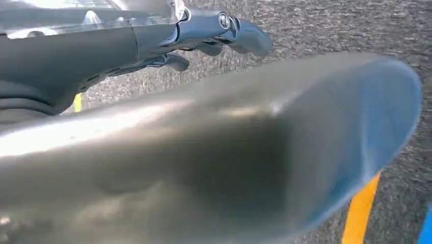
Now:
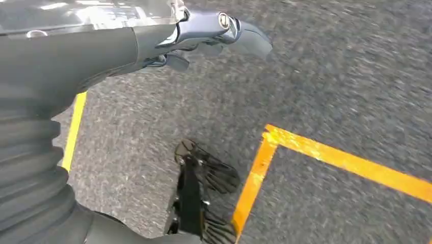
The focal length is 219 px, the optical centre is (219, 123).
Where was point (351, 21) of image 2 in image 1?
out of view
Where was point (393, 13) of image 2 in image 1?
out of view
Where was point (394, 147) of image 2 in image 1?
out of view
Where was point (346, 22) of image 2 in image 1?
out of view
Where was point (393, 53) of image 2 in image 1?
out of view
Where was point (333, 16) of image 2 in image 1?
out of view
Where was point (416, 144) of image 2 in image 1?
out of view
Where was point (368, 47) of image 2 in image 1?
out of view
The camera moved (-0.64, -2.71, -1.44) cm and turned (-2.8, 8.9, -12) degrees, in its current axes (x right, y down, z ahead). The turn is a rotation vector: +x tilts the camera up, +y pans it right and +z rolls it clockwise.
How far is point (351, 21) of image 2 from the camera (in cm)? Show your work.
Match in image 1: out of view, so can't triangulate
Estimated depth ≈ 19.9 cm
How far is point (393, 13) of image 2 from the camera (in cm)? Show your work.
Match in image 1: out of view, so can't triangulate
Estimated depth ≈ 18.8 cm
